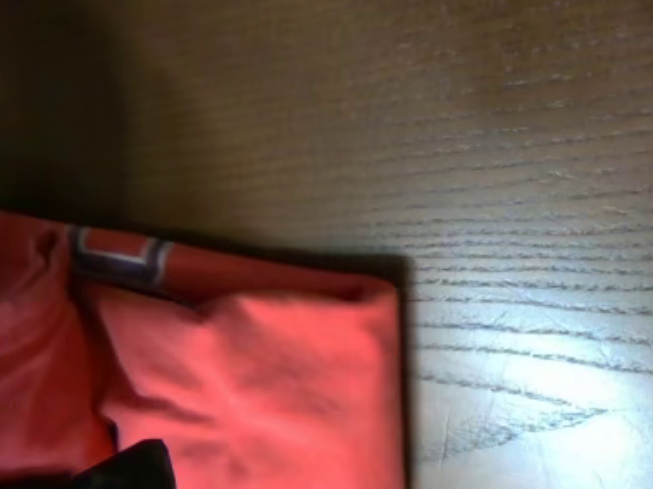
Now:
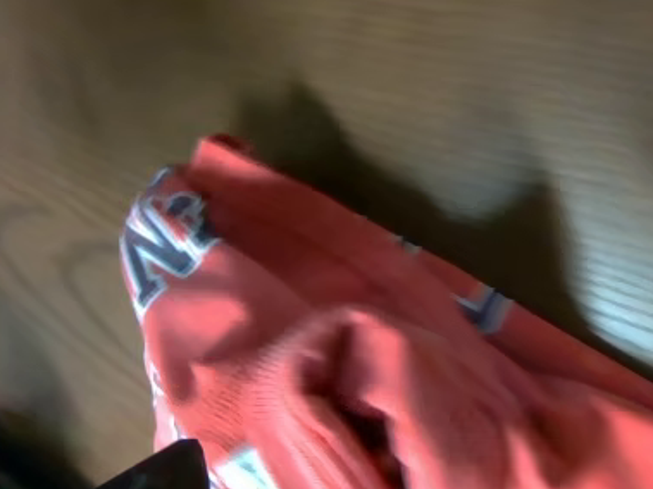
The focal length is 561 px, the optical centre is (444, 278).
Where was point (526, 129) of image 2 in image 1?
[213, 138]
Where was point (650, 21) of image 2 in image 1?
[263, 6]
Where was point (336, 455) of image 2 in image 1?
out of view
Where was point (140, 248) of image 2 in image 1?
out of view
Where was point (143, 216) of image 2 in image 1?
out of view
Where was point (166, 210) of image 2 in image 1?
out of view
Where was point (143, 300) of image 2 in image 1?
out of view
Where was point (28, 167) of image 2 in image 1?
out of view
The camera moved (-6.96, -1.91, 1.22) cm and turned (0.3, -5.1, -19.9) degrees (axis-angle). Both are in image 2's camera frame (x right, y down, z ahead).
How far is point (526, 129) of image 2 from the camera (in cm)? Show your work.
Match in image 1: (213, 138)
Lens distortion: small
Without the rotation = (213, 138) rotated by (-0.3, 5.1, 19.9) degrees = (327, 85)
Parallax in x = 327 - 526 = -199 px
Pixels from centre = 327 - 444 = -117 px
Depth = (focal length · move right - pixels from centre · move ahead) / parallax = (561 · (-6.96) - (-117) · 1.22) / (-199) = (-3904.56 - (-142.74)) / (-199) = -3761.82 / (-199) = 18.9 cm
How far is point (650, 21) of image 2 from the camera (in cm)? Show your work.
Match in image 1: (263, 6)
Lens distortion: small
Without the rotation = (263, 6) rotated by (-0.3, 5.1, 19.9) degrees = (416, -22)
Parallax in x = 416 - 650 = -234 px
Pixels from centre = 416 - 444 = -28 px
Depth = (focal length · move right - pixels from centre · move ahead) / parallax = (561 · (-6.96) - (-28) · 1.22) / (-234) = (-3904.56 - (-34.16)) / (-234) = -3870.4 / (-234) = 16.5 cm
